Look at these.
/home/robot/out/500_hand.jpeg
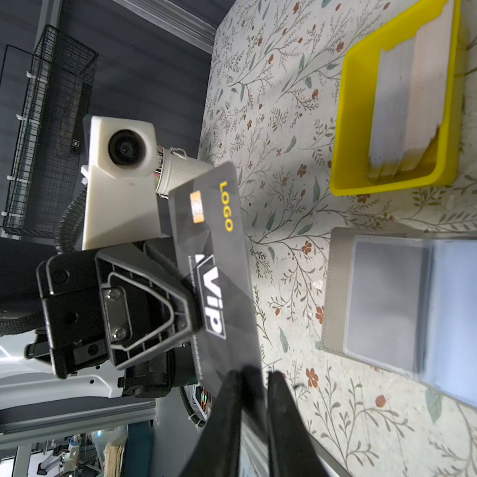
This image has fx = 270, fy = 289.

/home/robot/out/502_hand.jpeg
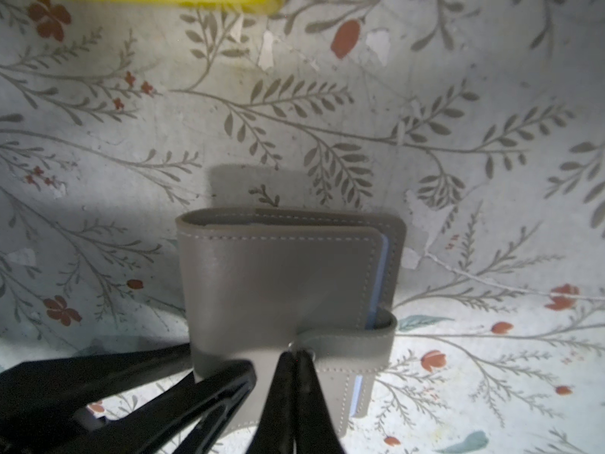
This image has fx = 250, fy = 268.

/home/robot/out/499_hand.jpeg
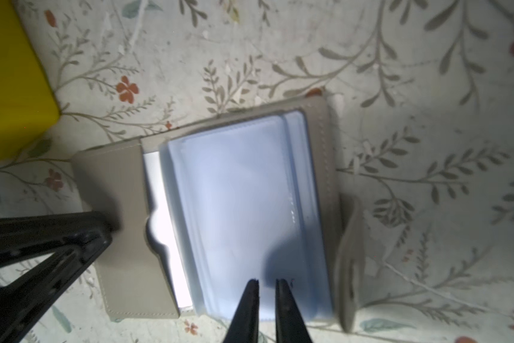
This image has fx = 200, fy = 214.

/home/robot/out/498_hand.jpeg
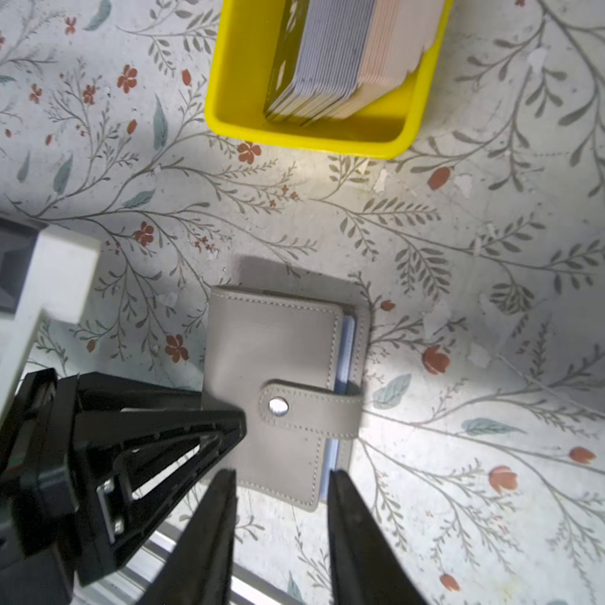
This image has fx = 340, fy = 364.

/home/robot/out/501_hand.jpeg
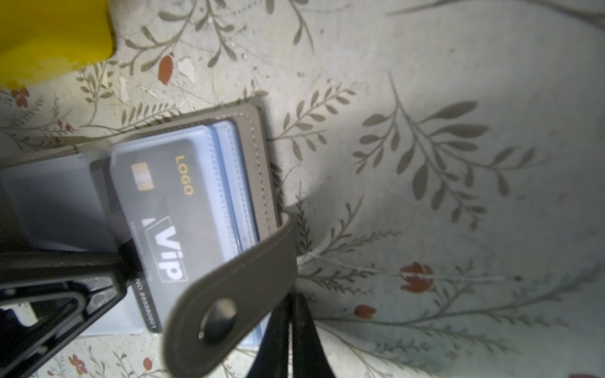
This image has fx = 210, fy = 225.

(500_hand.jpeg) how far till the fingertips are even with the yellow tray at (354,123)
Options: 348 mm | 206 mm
206 mm
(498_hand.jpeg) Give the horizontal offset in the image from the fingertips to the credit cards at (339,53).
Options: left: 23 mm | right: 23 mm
right: 23 mm
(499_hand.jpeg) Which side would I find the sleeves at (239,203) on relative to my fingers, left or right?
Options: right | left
left
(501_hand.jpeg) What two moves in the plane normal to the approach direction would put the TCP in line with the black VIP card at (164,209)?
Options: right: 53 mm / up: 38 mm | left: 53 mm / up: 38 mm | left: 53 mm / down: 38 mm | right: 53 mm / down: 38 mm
left: 53 mm / up: 38 mm
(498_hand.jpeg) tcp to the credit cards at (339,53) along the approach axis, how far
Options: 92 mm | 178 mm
92 mm
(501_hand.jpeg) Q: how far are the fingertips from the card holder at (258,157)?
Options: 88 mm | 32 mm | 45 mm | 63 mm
63 mm
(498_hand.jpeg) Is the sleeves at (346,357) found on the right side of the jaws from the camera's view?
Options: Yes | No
Yes
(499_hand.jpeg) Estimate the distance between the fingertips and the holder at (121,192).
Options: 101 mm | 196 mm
101 mm
